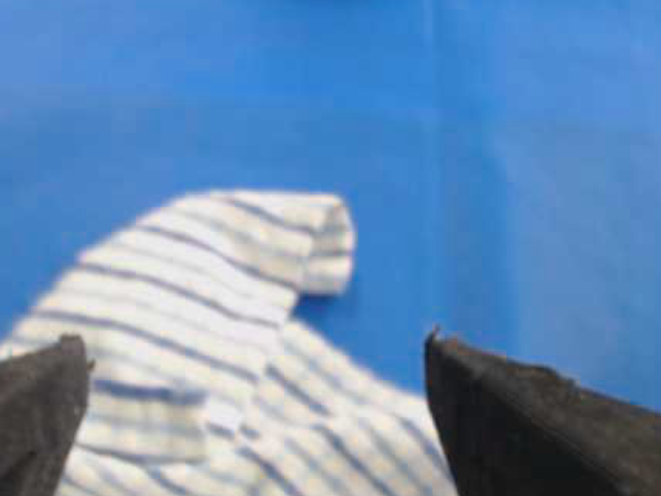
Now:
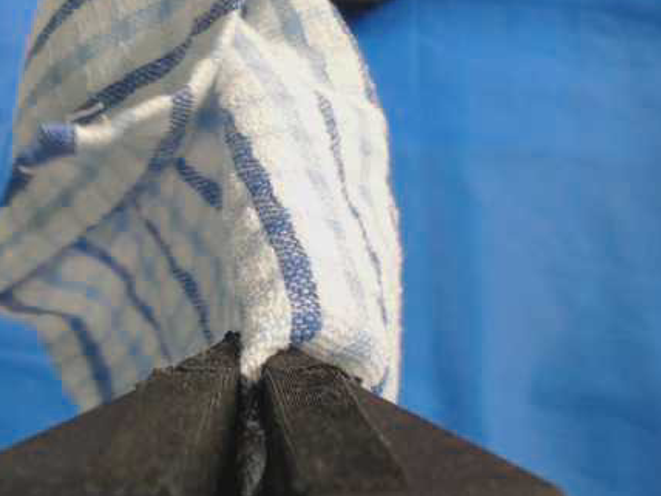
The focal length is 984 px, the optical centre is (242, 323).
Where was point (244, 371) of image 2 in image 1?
moved
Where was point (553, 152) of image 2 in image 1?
[591, 125]
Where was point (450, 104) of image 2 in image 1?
[467, 69]
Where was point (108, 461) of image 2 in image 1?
on the gripper
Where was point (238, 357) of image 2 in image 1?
moved
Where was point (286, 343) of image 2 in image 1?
moved
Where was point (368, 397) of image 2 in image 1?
on the gripper
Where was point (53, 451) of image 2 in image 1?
on the gripper
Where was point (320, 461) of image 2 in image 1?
on the gripper
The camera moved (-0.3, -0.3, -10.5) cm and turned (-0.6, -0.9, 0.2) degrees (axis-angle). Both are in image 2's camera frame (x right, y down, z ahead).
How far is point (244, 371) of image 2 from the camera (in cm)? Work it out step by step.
In image 1: it moved, so can't triangulate
Depth ~ 14.3 cm
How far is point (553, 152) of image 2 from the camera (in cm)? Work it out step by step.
In image 1: (591, 125)
Lens distortion: small
With the camera's turn undone = (591, 125) rotated by (0.6, 0.9, -0.2) degrees = (609, 112)
Disparity in x = 609 - 553 = 56 px
Pixels from centre = 609 - 242 = 367 px
Depth = (focal length * move right - pixels from centre * move ahead) / disparity = (984 * (-0.3) - 367 * (-10.5)) / 56 = (-295.2 - (-3853.5)) / 56 = 3558.3 / 56 = 63.5 cm
